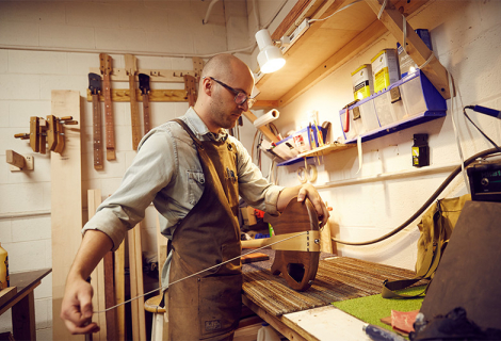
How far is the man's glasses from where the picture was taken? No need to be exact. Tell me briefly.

Around 104 cm.

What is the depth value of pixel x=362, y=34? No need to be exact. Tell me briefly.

125 cm from the camera.

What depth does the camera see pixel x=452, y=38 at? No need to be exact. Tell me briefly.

Somewhere near 97 cm.

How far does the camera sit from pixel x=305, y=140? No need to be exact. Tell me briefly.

Depth: 155 cm.

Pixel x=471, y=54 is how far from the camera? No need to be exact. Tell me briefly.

Maybe 93 cm.

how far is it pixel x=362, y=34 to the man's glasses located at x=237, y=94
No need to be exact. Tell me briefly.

~56 cm

